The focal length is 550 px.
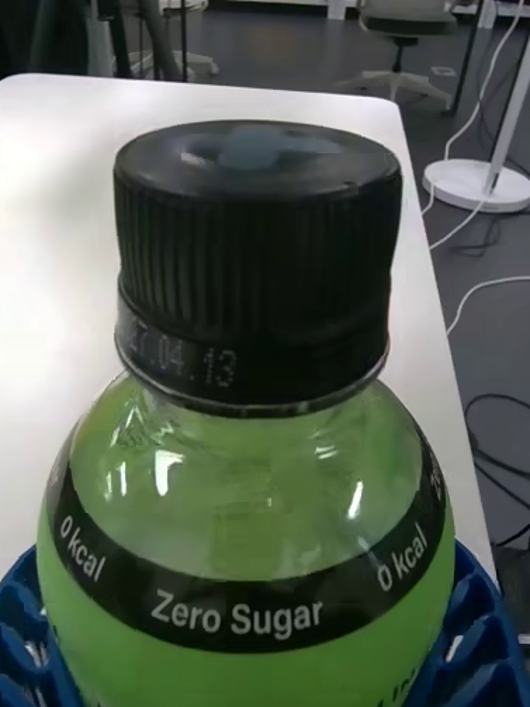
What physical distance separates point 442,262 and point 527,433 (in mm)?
793

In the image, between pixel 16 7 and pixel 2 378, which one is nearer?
pixel 2 378

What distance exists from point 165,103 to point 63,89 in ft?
0.550

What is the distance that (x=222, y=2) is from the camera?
5400mm

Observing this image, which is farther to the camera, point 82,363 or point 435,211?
point 435,211

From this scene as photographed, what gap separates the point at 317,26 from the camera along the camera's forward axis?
5090 mm

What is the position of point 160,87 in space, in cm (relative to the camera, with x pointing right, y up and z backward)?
(-16.0, 40.8, -82.7)

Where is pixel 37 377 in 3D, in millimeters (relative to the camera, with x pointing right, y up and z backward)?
(-138, -14, -330)

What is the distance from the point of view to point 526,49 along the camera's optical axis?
1.925 m

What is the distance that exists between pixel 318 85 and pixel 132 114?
3.231 meters

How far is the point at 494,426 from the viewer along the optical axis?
1357 millimetres

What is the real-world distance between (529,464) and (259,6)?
559.2cm

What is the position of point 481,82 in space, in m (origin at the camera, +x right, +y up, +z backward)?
(1.413, 1.774, -3.577)

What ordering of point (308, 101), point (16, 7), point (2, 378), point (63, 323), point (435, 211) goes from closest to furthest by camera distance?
point (2, 378), point (63, 323), point (308, 101), point (16, 7), point (435, 211)

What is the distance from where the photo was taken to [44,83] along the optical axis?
0.817 m

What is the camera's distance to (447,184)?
2311 millimetres

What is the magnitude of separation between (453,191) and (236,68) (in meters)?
2.296

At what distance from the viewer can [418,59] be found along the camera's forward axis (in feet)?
13.202

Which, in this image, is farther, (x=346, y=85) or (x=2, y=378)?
(x=346, y=85)

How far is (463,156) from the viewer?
2736 millimetres

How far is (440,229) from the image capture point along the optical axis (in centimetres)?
212.4

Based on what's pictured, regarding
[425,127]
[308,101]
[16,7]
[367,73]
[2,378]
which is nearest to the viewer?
[2,378]

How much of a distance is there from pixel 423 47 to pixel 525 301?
3430 millimetres
